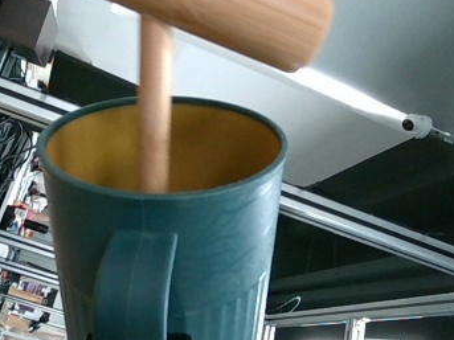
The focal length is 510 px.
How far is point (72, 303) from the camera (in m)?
0.164
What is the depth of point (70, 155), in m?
0.178
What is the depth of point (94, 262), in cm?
14.7
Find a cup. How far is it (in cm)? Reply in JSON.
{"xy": [152, 265], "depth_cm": 12.8}
